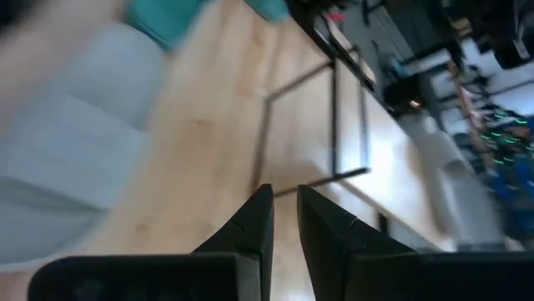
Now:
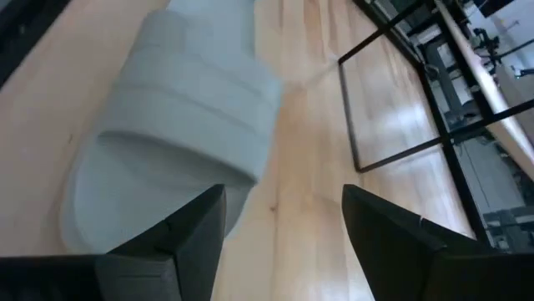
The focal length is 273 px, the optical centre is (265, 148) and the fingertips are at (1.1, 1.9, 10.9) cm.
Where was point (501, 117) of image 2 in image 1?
[345, 176]
